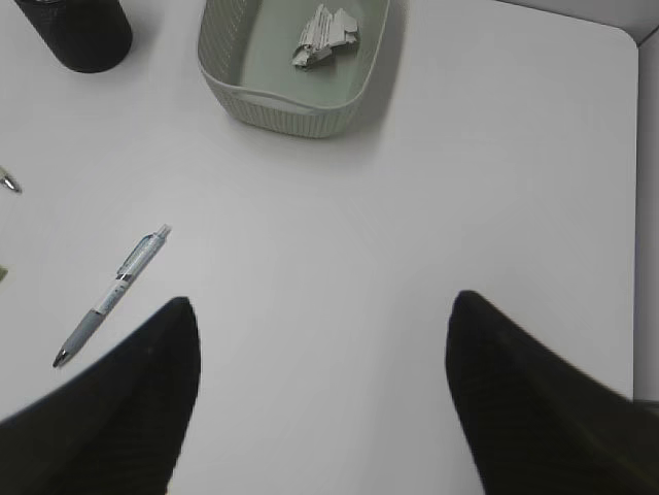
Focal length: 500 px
**Question:** Say the depth of the point at (258, 21).
1. 361mm 2. 176mm 3. 517mm 4. 252mm
**Answer:** 3

**Question:** how far away is the point at (417, 351) from the camera in this shot
1. 1006mm 2. 445mm 3. 669mm 4. 296mm
**Answer:** 2

**Question:** Which one is less deep in the scene, the point at (200, 265) or the point at (10, 432)?
1. the point at (10, 432) 2. the point at (200, 265)
**Answer:** 1

**Question:** Give me the range from the camera to the point at (496, 188).
1. 295mm 2. 489mm
**Answer:** 2

